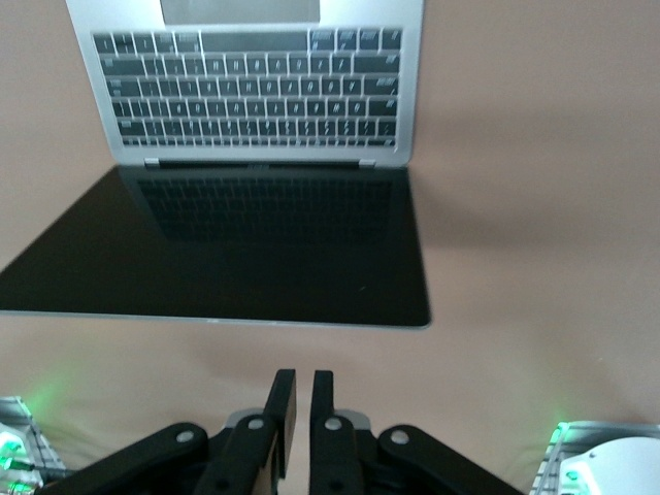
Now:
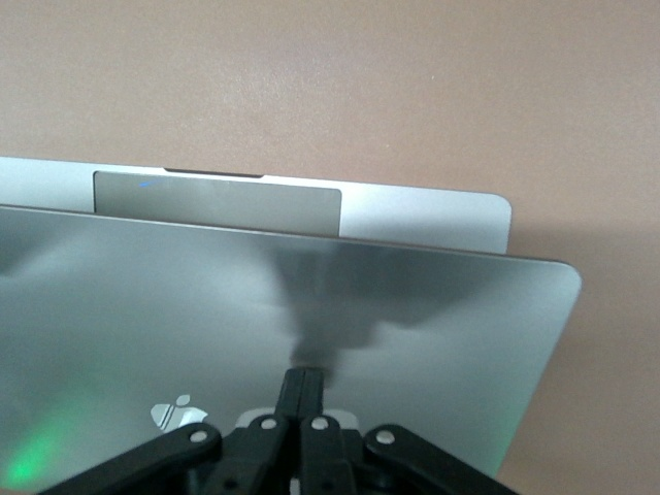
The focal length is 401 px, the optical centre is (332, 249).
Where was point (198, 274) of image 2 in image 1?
out of view
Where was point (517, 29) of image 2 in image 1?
out of view
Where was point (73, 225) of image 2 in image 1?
out of view
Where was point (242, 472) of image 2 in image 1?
on the gripper
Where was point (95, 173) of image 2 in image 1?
out of view
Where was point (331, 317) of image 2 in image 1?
out of view
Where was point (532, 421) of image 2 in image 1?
[453, 66]
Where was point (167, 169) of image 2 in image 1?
out of view
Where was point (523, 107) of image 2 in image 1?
out of view
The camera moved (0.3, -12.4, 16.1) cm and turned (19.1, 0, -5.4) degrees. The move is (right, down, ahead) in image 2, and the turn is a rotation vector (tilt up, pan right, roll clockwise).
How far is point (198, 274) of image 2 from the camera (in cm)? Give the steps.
In image 1: out of view, so can't triangulate
Estimated depth: about 15.4 cm
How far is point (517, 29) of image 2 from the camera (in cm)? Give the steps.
In image 1: out of view, so can't triangulate
Estimated depth: about 18.9 cm
